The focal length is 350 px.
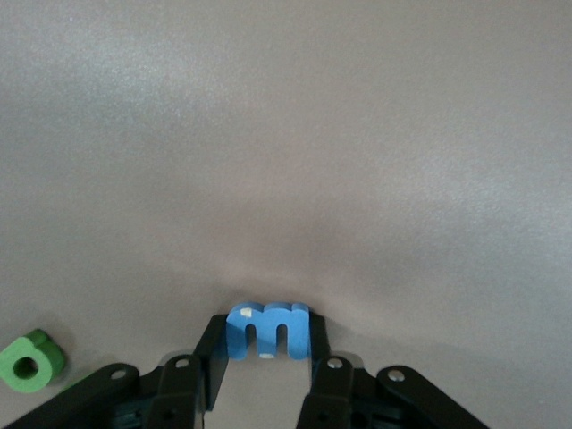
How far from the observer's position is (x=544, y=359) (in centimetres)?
15.6

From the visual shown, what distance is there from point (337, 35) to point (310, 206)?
6.9 centimetres

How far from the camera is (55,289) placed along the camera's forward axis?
156mm

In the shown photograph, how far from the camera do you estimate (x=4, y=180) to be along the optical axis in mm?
149

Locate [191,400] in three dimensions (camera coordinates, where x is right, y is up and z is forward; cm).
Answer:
(-2.6, -4.8, 9.1)

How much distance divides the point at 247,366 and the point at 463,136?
139 mm

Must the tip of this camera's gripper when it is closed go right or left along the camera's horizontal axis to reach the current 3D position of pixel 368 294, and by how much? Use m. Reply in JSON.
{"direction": "right", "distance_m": 0.046}

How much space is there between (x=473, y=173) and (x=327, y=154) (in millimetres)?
62

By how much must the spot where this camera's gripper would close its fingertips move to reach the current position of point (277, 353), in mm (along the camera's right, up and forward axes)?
(5, 0, -6)

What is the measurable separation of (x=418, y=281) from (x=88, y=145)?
6.07 inches

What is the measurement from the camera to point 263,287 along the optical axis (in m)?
0.154

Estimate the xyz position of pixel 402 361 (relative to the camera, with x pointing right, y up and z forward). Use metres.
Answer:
(0.052, -0.066, 0.158)

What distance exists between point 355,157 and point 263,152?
39mm

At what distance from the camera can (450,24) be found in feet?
0.446

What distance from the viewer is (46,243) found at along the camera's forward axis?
153mm

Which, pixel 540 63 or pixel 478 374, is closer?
pixel 540 63

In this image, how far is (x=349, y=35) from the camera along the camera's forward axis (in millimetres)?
137

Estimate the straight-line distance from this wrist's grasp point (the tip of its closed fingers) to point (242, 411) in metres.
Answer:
0.032

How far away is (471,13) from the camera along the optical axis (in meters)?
0.135

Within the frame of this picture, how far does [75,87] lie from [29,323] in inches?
4.31

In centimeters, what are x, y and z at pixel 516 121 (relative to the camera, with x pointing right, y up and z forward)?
(9.3, 4.0, 14.1)

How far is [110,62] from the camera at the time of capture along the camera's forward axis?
0.141 m

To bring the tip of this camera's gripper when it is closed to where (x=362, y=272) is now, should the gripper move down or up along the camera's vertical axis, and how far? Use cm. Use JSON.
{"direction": "up", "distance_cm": 3.9}
